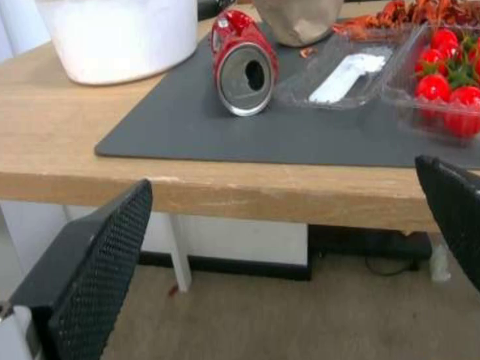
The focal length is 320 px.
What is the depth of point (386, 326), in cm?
99.7
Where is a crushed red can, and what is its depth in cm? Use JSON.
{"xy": [245, 59], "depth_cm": 28.9}
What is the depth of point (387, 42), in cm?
41.5
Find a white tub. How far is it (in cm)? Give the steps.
Location: (121, 28)
Edges: (51, 38), (196, 14)
Apparent span = √((196 − 51)² + (38 − 14)²) = 147 px
True span ≈ 18.6 cm
Distance = focal length × true span / apparent span = 320 × 18.6 / 147 = 40.5 cm
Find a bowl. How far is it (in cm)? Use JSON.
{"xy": [298, 0], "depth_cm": 40.6}
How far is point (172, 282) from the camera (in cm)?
120.9
